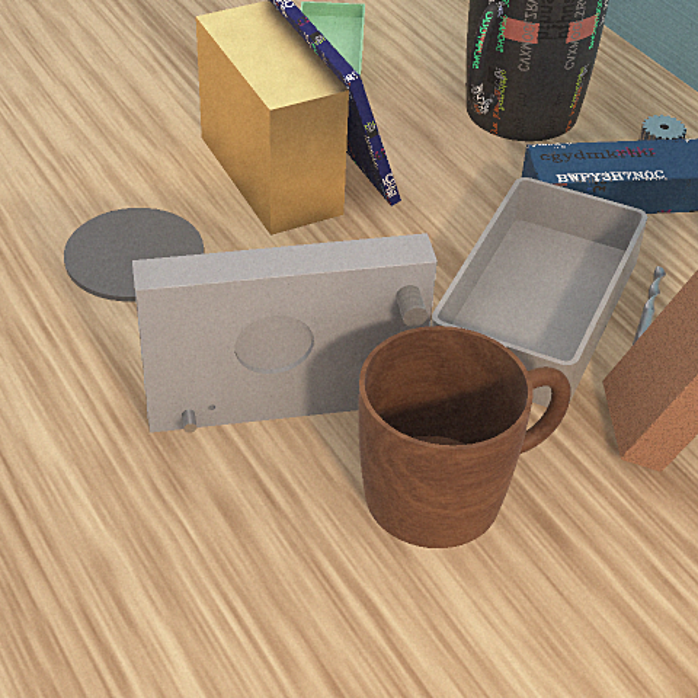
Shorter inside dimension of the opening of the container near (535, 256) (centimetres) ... 8
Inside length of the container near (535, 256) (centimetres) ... 15
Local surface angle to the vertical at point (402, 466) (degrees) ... 2
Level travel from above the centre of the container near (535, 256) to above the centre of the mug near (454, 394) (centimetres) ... 17
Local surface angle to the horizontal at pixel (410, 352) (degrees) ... 89
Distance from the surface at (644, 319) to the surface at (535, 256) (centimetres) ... 9
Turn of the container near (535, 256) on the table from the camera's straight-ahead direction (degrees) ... 23
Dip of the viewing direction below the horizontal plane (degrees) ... 44
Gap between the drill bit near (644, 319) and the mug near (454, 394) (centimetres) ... 11
